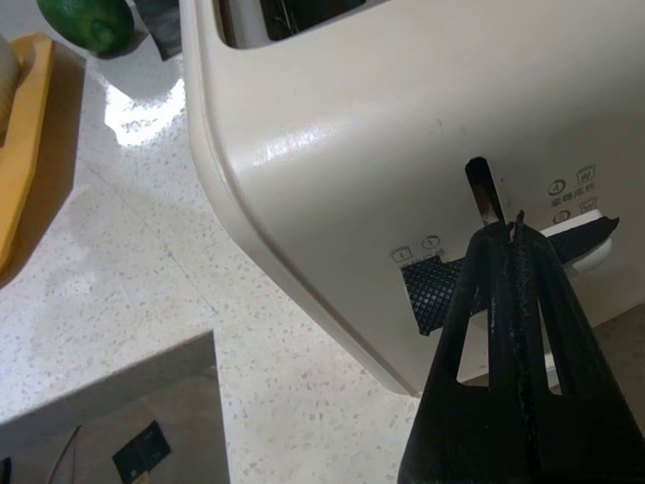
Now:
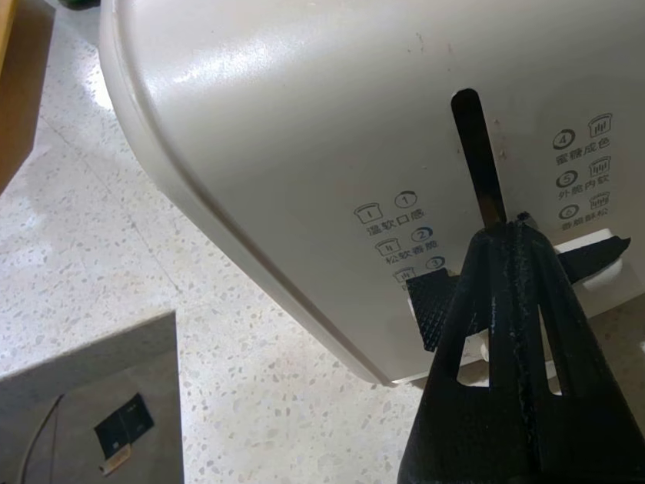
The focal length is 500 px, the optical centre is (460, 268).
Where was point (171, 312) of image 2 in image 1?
[209, 331]
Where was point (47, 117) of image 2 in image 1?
[84, 158]
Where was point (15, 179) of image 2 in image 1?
[59, 217]
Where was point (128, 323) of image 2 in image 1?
[170, 343]
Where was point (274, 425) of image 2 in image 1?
[309, 428]
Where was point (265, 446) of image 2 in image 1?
[302, 448]
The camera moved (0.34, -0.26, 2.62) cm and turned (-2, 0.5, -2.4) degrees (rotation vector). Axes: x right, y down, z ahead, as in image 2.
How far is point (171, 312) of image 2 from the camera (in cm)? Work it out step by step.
In image 1: (209, 331)
Lens distortion: small
With the camera's turn undone = (209, 331) rotated by (2, -0.5, 2.4) degrees = (202, 303)
Shift in x = 202 - 171 = 31 px
Pixels from centre = 202 - 460 = -258 px
Depth = (focal length * move right - pixels from centre * move ahead) / shift = (500 * 0.34 - (-258) * 2.62) / 31 = (170 - (-675.96)) / 31 = 845.96 / 31 = 27.3 cm
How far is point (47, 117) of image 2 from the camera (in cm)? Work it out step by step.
In image 1: (84, 158)
Lens distortion: small
With the camera's turn undone = (84, 158) rotated by (2, -0.5, 2.4) degrees = (79, 123)
Shift in x = 79 - 47 = 32 px
Pixels from centre = 79 - 460 = -381 px
Depth = (focal length * move right - pixels from centre * move ahead) / shift = (500 * 0.34 - (-381) * 2.62) / 32 = (170 - (-998.22)) / 32 = 1168.22 / 32 = 36.5 cm
